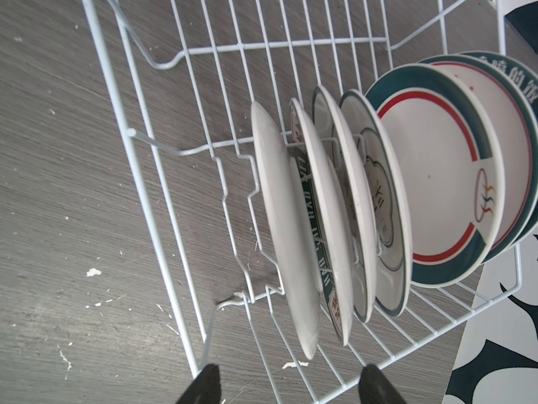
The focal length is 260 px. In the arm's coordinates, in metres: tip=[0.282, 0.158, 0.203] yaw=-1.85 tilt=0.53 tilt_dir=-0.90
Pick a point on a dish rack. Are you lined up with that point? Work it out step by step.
Dish rack: at (253, 297)
Where the gripper would land: (239, 272)
Offset right in the picture ≈ 0.016 m
Offset up in the picture ≈ -0.027 m
Picture right, in the arm's axes = (cos(yaw), sin(yaw)) = (cos(-1.85), sin(-1.85)) = (-0.276, -0.961)
Picture up, in the arm's axes = (-sin(yaw), cos(yaw)) = (0.961, -0.276)
Move = offset right × picture right + offset up × picture up = 0.016 × (-0.276, -0.961) + (-0.027) × (0.961, -0.276) = (-0.030, -0.008) m
Goal = tip + move = (0.282, 0.158) + (-0.030, -0.008) = (0.252, 0.150) m
Length of the move = √((-0.030)² + (-0.008)²) = 0.031 m
Lined up (within 0.02 m)? 0.031 ≥ 0.02, so no
